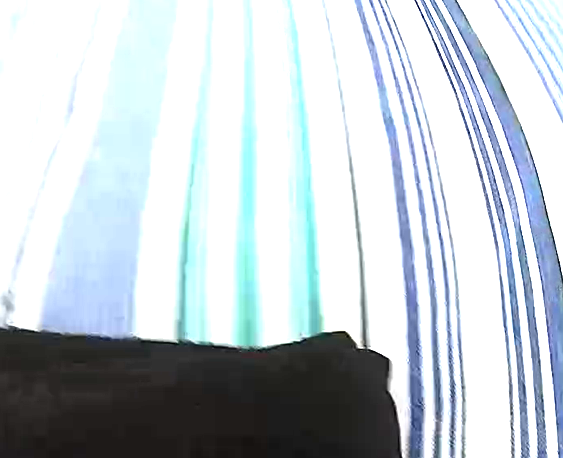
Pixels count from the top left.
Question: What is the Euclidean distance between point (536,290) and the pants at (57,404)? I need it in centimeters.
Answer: 13.8 cm

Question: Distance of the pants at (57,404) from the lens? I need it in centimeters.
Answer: 12.4 cm

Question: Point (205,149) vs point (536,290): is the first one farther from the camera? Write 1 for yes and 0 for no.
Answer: 1

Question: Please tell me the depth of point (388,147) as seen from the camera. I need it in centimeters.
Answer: 16.5 cm

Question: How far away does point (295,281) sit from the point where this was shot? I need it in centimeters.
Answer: 15.2 cm

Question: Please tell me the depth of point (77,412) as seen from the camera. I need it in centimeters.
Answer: 11.9 cm

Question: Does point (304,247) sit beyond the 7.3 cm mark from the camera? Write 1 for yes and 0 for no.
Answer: 1

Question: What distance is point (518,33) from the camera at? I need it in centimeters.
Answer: 17.2 cm

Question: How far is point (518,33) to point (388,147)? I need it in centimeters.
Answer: 8.0 cm

